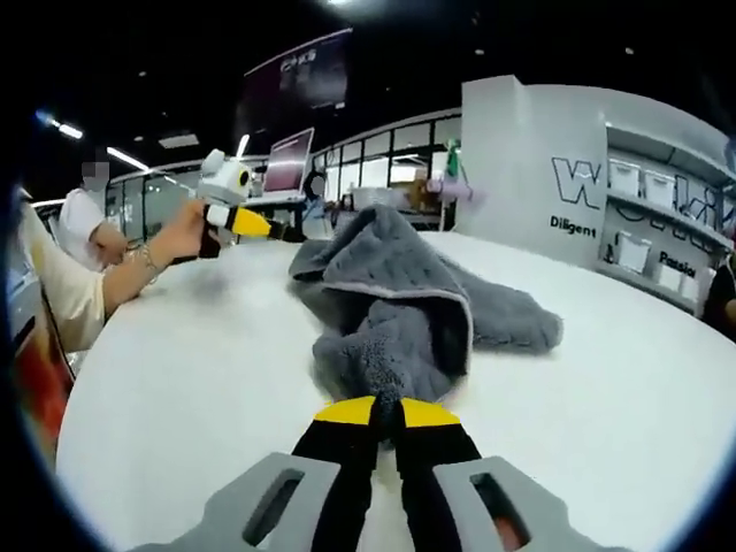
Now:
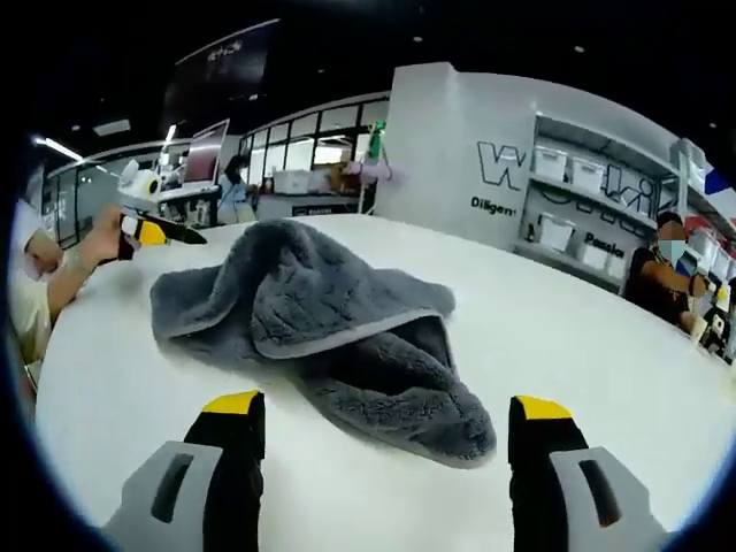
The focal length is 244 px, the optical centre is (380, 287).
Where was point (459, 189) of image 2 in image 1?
[538, 208]
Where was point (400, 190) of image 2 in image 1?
[481, 209]
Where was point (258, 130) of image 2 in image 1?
[330, 148]
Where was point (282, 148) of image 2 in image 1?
[356, 167]
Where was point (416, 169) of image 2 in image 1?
[495, 188]
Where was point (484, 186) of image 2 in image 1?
[562, 205]
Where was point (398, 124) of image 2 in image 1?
[473, 142]
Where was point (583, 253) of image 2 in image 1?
[659, 274]
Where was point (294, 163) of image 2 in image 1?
[370, 182]
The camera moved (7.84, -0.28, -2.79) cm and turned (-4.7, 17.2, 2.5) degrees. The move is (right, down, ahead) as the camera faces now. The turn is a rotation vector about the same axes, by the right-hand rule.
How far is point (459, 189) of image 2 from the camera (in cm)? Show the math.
Match in image 1: (538, 208)
Lens distortion: too large to triangulate
Estimated depth ≈ 239.4 cm
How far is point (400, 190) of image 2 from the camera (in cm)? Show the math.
Match in image 1: (481, 209)
Lens distortion: too large to triangulate
Estimated depth ≈ 265.8 cm
